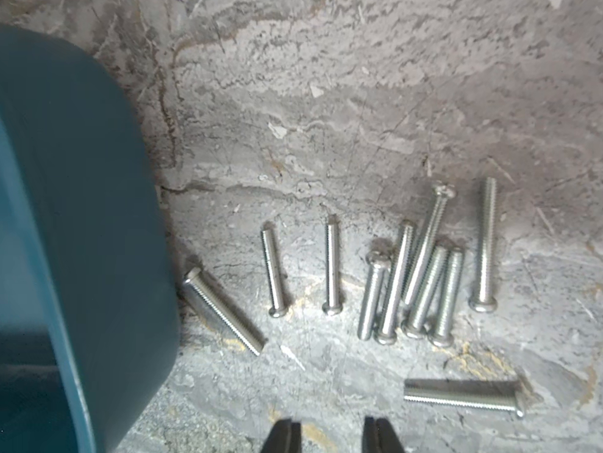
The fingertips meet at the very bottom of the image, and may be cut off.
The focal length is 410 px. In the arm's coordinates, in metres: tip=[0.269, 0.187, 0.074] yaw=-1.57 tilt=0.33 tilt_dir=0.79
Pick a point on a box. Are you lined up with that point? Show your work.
Box: pixel (78, 201)
Where the gripper would land: (379, 310)
Error right in the picture ≈ -0.082 m
Error up in the picture ≈ 0.045 m
Picture right, in the arm's axes = (cos(yaw), sin(yaw)) = (cos(-1.57), sin(-1.57)) = (0.001, -1.000)
Picture up, in the arm's axes = (-sin(yaw), cos(yaw)) = (1.000, 0.001)
Move = error right × picture right + error up × picture up = -0.082 × (0.001, -1.000) + 0.045 × (1.000, 0.001) = (0.045, 0.082) m
Goal = tip + move = (0.269, 0.187) + (0.045, 0.082) = (0.314, 0.269) m
Distance to move = √(0.045² + 0.082²) = 0.094 m
Lined up (within 0.02 m)? 0.094 ≥ 0.02, so no
